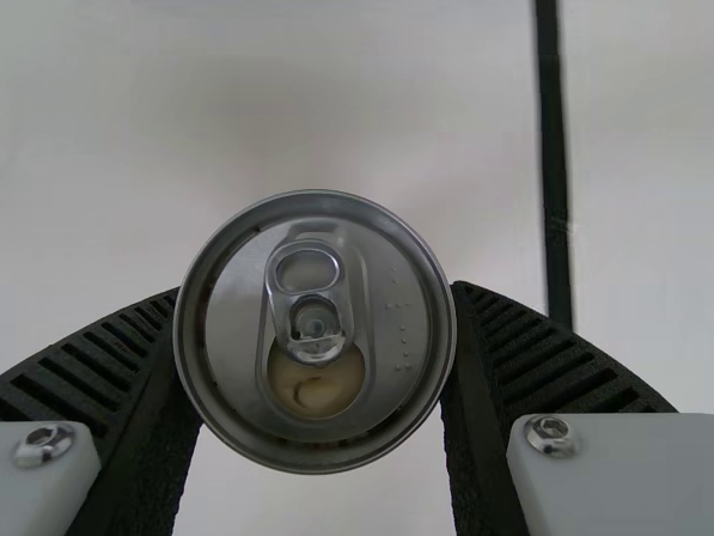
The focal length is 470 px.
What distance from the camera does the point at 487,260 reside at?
0.30 metres

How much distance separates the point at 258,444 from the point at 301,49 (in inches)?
11.32

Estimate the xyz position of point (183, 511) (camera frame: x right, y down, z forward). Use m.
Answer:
(-0.107, 0.150, 0.289)

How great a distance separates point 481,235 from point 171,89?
225mm

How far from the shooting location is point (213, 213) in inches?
11.96

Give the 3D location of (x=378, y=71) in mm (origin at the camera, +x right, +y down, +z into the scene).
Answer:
(14, -131, 311)

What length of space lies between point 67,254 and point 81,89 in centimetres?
11.0

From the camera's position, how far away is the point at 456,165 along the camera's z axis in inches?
12.09

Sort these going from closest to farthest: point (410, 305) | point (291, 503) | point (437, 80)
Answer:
point (410, 305) < point (291, 503) < point (437, 80)

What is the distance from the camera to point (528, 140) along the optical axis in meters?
0.31

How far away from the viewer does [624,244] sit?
0.30 m

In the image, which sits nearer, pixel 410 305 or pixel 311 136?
pixel 410 305

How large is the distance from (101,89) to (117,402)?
300mm

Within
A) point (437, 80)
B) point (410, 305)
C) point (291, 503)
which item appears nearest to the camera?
point (410, 305)

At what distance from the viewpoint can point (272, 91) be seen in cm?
31.0

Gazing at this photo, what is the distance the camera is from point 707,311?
301 mm

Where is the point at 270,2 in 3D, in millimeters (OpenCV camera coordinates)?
(-58, -179, 314)

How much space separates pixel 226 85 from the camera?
0.31 meters

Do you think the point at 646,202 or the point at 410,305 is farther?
the point at 646,202

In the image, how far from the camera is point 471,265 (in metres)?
0.30

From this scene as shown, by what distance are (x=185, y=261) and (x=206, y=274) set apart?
0.728 feet

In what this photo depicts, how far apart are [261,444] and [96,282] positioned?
0.26 meters
